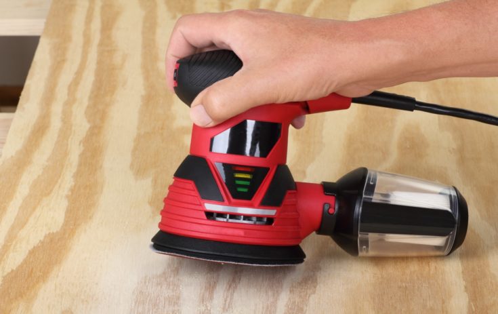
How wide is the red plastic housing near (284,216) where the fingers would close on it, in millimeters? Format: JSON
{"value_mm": 113}

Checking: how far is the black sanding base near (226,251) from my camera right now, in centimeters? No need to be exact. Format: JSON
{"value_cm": 85}

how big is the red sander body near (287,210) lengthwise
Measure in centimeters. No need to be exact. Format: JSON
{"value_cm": 24}

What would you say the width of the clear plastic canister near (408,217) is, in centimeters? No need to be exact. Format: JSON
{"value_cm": 7}

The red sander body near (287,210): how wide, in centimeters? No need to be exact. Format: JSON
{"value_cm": 14}

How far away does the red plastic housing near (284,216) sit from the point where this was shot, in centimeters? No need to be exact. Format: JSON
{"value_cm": 87}

